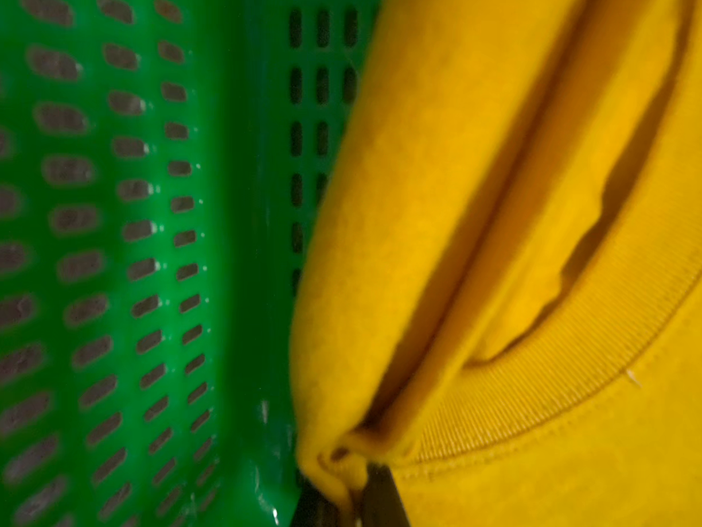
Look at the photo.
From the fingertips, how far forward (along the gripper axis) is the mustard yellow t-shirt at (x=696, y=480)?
0.7cm
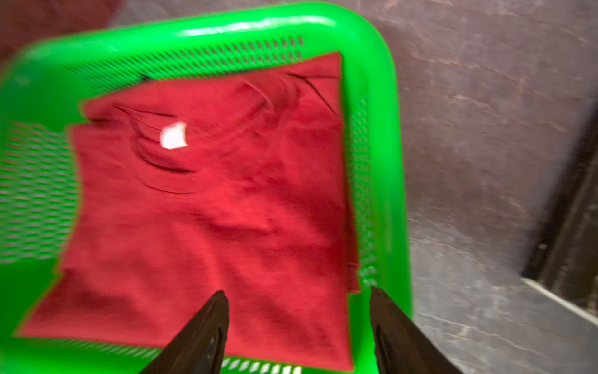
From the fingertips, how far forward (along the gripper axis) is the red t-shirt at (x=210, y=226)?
9.4cm
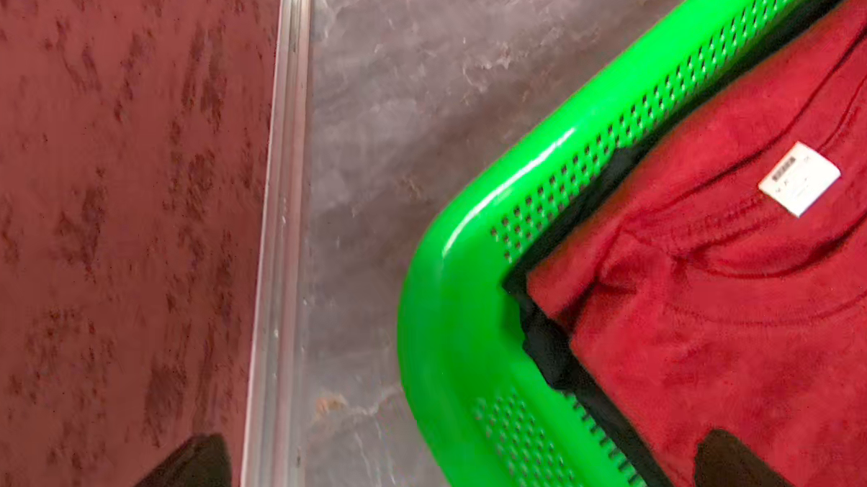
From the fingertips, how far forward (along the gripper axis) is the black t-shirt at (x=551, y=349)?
11.3cm
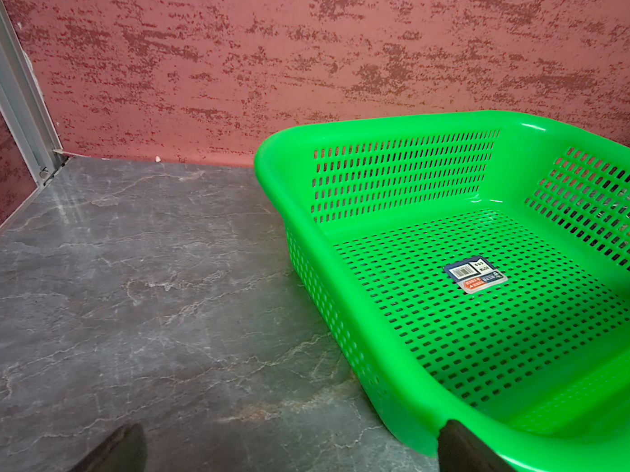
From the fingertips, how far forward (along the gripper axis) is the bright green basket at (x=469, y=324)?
14.5cm
